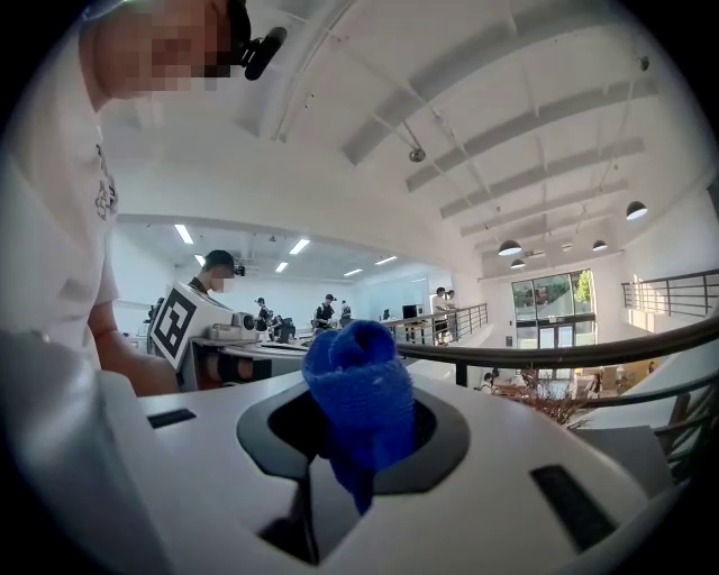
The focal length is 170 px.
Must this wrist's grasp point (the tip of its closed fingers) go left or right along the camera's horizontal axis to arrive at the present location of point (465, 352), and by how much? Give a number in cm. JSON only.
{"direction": "right", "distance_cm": 51.5}

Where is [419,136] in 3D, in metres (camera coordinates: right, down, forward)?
(0.944, -2.372, 2.133)

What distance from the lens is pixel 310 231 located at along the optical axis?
1981 millimetres

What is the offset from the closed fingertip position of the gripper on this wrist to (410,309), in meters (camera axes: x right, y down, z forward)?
(1.206, 0.552, 3.858)

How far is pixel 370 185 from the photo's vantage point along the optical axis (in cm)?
274.8

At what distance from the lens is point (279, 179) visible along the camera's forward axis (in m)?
1.761

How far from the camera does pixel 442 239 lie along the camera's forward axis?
4.332m

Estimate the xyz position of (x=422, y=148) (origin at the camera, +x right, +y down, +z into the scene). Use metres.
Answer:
(1.084, -2.362, 2.400)

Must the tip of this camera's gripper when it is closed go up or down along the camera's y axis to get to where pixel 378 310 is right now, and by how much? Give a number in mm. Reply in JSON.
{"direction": "down", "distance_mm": 1013}

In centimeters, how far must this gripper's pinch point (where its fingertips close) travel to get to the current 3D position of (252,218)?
199.3

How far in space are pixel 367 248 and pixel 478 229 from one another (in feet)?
13.997

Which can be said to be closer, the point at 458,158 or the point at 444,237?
the point at 458,158

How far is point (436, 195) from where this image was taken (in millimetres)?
3679

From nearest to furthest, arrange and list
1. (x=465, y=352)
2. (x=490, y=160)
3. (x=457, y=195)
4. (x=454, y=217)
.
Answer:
1. (x=465, y=352)
2. (x=490, y=160)
3. (x=457, y=195)
4. (x=454, y=217)

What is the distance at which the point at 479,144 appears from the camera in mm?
2085

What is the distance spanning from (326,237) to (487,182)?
3.855 m

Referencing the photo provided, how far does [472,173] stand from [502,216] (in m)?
2.129

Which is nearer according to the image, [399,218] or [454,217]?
[399,218]

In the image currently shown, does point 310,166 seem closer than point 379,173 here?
Yes

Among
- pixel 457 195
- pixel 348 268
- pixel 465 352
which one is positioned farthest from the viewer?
pixel 348 268

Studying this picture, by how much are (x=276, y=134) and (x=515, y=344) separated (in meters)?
9.482

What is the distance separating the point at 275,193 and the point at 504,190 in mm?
4607

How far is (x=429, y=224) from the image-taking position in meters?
3.975

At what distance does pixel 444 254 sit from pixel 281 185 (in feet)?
13.438

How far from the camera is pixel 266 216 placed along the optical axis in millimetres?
1658

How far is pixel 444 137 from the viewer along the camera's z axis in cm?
213.5

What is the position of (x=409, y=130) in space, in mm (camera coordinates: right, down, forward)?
(616, -1940, 1668)
